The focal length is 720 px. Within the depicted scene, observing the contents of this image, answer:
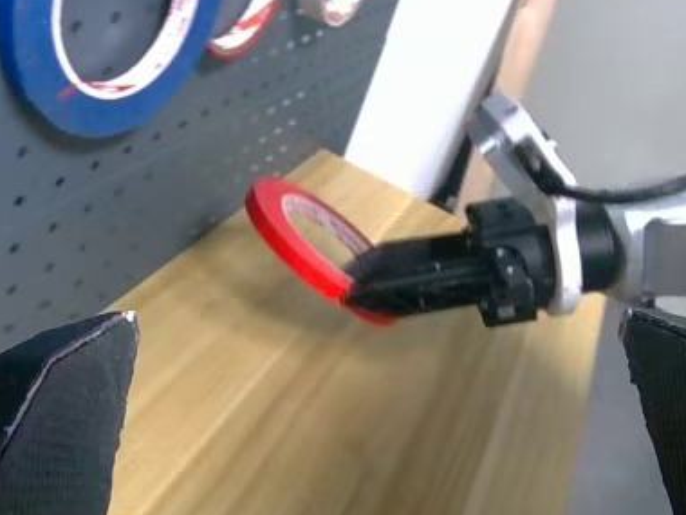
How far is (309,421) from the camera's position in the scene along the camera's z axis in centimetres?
39.3

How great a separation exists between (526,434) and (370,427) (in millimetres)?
108

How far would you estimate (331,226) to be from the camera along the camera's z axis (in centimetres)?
48.6

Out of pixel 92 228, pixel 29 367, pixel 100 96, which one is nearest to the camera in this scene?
pixel 29 367

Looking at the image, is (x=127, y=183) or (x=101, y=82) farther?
(x=127, y=183)

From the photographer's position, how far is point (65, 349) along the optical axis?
0.080m

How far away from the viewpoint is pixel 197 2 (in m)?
0.307

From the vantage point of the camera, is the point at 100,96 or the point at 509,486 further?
the point at 509,486

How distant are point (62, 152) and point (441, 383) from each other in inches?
10.68

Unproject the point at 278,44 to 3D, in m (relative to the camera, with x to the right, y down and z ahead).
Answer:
(-0.041, -0.133, 0.443)

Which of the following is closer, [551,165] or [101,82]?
[101,82]

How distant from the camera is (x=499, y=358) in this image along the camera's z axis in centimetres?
50.0

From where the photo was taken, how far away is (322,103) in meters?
0.583

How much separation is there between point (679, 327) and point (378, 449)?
1.048 ft

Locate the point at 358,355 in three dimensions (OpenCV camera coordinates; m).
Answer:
(0.009, 0.062, 0.449)

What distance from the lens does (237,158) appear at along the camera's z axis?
0.475 meters

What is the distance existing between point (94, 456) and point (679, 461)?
0.073 m

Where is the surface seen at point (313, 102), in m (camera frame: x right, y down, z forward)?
(-0.024, -0.122, 0.560)

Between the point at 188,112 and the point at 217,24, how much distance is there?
0.168 ft

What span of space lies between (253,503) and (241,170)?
237 mm

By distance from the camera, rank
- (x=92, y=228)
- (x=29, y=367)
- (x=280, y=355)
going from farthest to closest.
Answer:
(x=280, y=355) → (x=92, y=228) → (x=29, y=367)

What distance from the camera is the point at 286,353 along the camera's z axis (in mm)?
429

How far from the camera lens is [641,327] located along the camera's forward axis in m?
0.103
